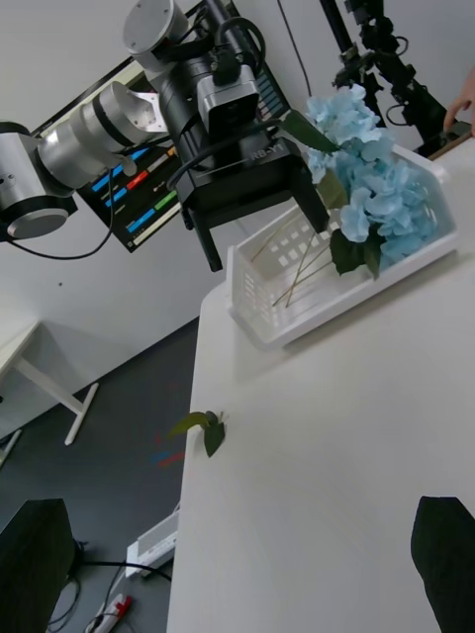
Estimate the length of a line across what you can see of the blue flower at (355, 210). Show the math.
Physical size ≈ 7.1 cm
Edges: (354, 241), (356, 190)
Size in pixels = √((356 - 354)² + (241 - 190)²) = 51 px
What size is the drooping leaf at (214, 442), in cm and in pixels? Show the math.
Physical size ≈ 4.0 cm
Edges: (214, 425), (214, 452)
Size in pixels = 452 - 425 = 27 px
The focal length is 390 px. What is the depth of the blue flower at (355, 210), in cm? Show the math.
Depth = focal length · physical size / size in pixels = 390 · 7.1 / 51 = 54.3 cm
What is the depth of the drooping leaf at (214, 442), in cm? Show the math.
Depth = focal length · physical size / size in pixels = 390 · 4.0 / 27 = 57.8 cm
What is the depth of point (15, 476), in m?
2.858
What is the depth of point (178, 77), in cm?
36.1
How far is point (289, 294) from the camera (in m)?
0.752
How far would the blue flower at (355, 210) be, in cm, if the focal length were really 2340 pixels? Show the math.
Depth = focal length · physical size / size in pixels = 2340 · 7.1 / 51 = 325.8 cm
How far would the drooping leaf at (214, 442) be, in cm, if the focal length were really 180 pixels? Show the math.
Depth = focal length · physical size / size in pixels = 180 · 4.0 / 27 = 26.7 cm
